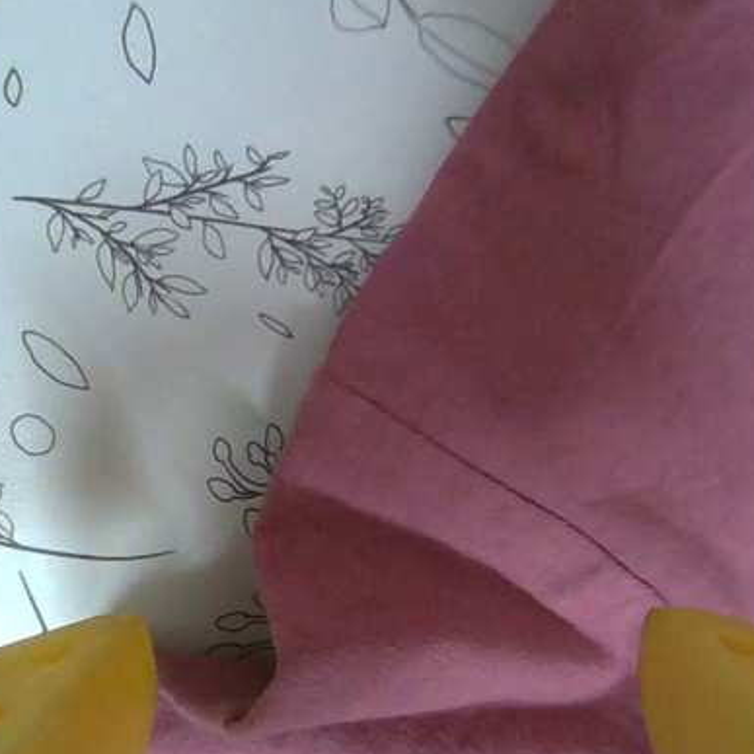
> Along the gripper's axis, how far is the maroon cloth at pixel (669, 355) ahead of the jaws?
around 0.044 m
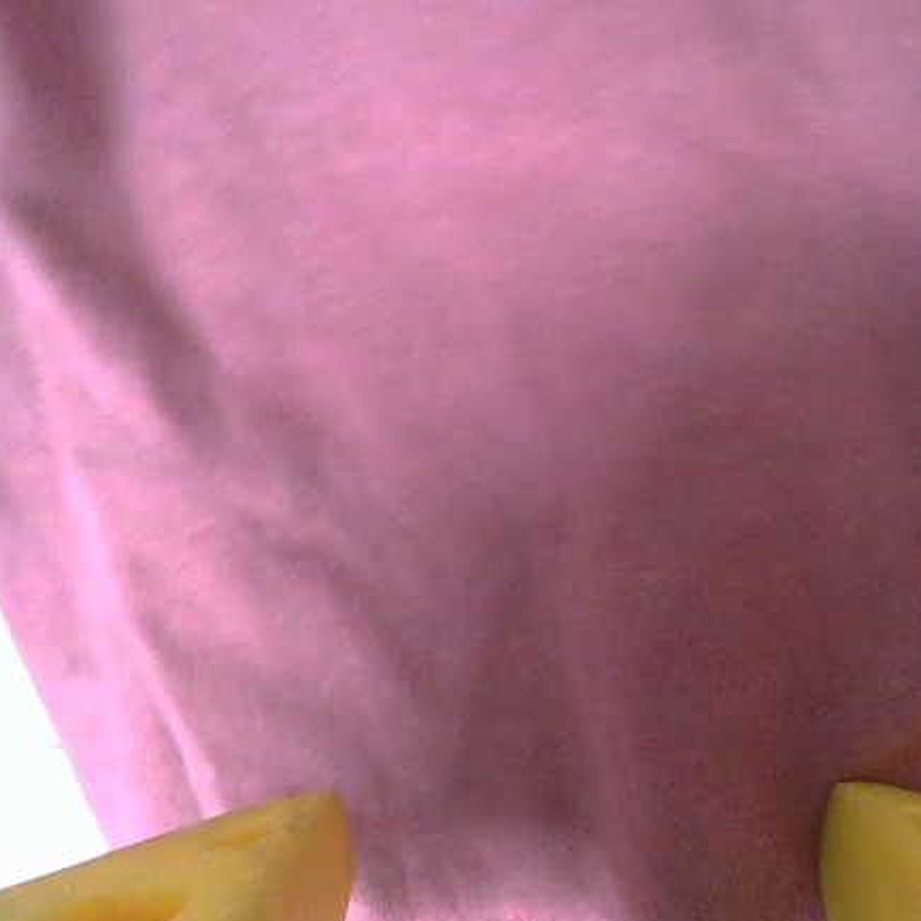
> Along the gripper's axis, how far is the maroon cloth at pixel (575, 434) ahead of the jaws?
around 0.020 m
